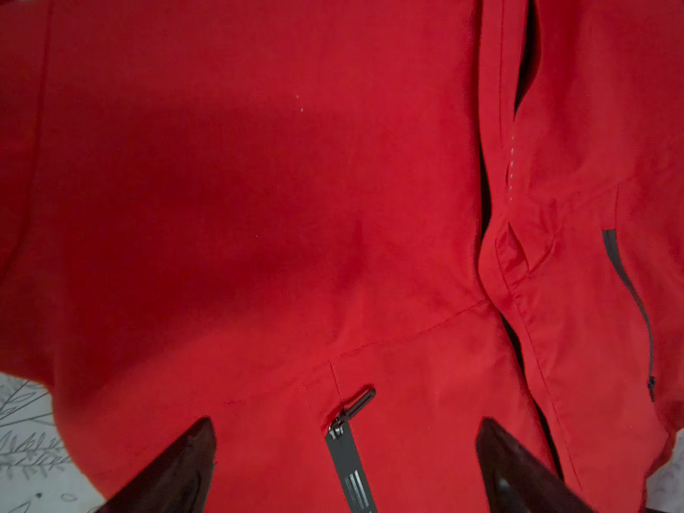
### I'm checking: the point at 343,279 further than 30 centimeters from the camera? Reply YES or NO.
NO

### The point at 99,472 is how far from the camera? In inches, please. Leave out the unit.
5.3

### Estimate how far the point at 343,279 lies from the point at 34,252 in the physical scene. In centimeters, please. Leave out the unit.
13.3

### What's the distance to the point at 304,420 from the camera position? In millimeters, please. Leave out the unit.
159

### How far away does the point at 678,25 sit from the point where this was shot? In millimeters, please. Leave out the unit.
178

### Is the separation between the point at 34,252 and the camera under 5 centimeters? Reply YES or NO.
NO

